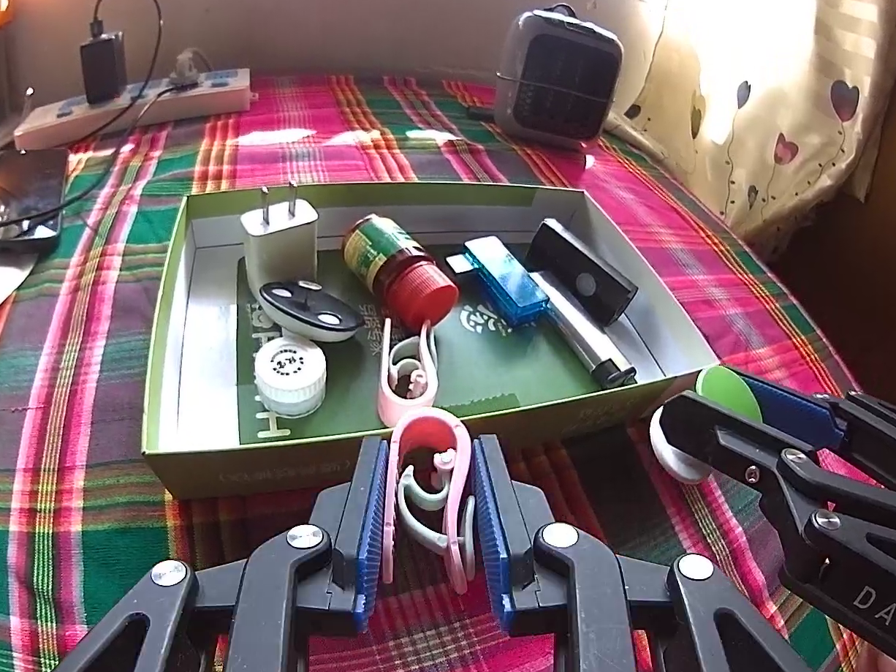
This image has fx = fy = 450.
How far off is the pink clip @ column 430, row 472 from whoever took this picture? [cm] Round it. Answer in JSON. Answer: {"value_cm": 12}
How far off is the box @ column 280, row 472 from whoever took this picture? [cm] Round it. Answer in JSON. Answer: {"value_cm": 13}
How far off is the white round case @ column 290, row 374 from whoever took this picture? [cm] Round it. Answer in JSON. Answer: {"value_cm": 16}
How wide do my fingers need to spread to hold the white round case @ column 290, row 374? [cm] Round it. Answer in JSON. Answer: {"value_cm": 3}
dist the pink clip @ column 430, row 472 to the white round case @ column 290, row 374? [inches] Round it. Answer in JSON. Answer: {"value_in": 3}
